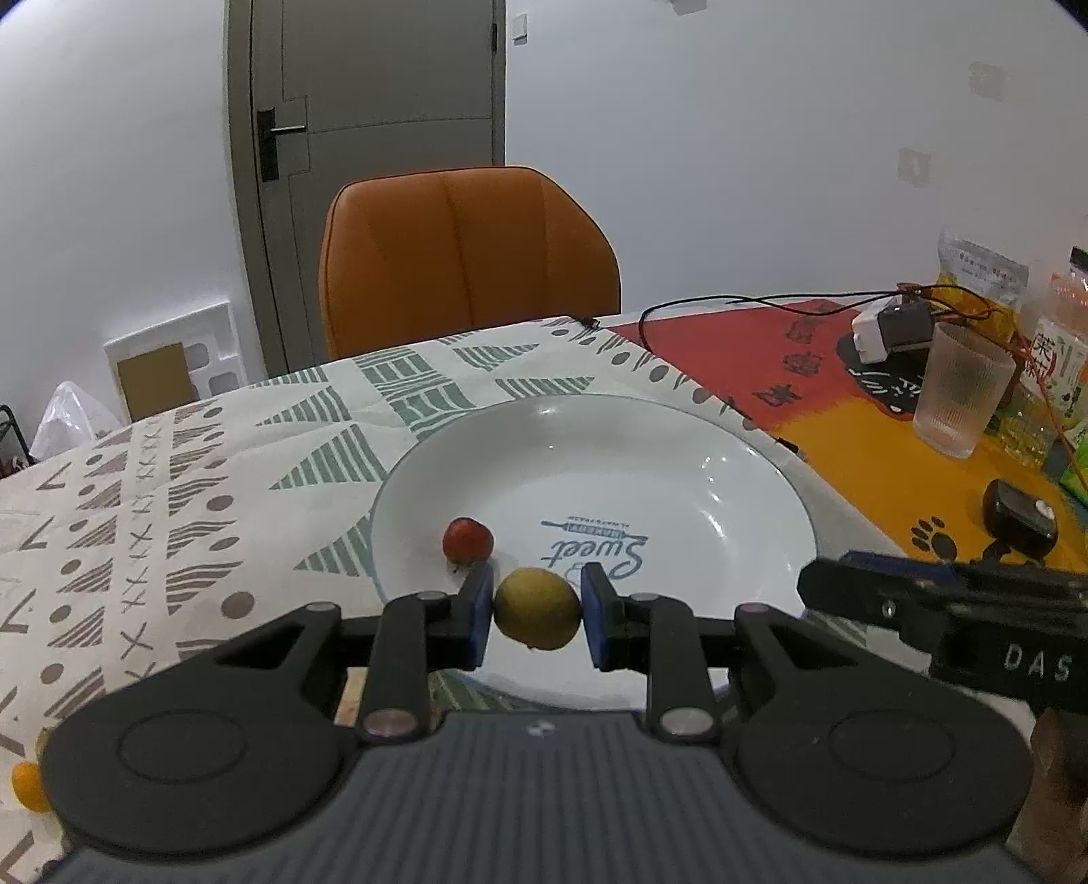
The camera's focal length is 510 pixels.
1. What does the red fruit at column 466, row 541 measure across? Measure in m. Reply in plain English.
The span of the red fruit at column 466, row 541 from edge to edge is 0.024 m.
2. Can you estimate how far the plate at column 644, row 489 is from the yellow-green fruit at column 538, row 612? Measure in m. Reply in plain English.
The estimated distance from the plate at column 644, row 489 to the yellow-green fruit at column 538, row 612 is 0.169 m.
